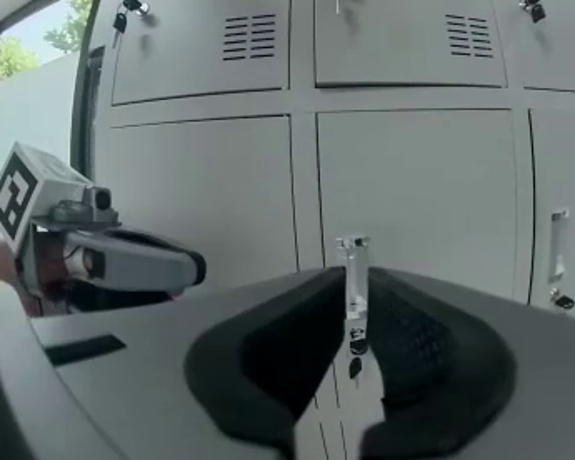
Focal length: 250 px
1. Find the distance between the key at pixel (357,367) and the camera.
roughly 34cm
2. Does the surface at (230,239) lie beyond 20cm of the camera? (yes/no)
yes
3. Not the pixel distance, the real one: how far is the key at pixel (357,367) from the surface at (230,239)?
roughly 24cm
